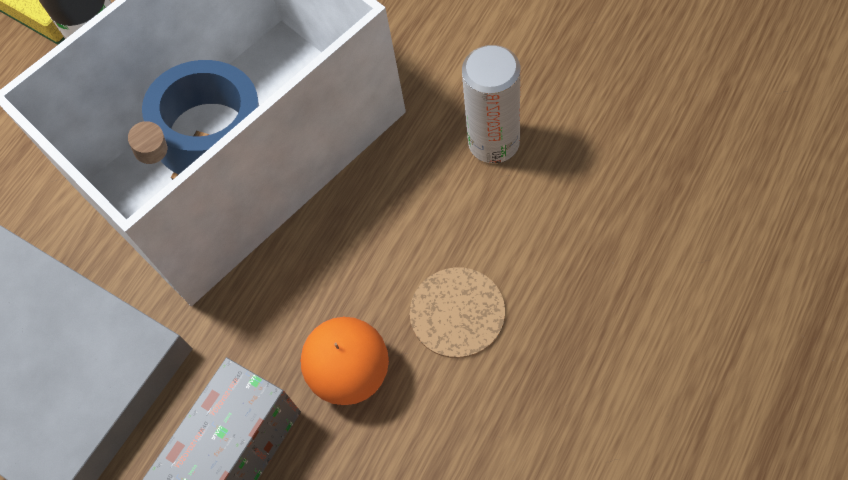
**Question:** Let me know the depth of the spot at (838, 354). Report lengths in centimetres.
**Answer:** 82.4 centimeters

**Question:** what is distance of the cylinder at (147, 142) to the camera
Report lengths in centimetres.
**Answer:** 81.6 centimeters

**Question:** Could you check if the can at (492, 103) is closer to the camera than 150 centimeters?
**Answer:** Yes

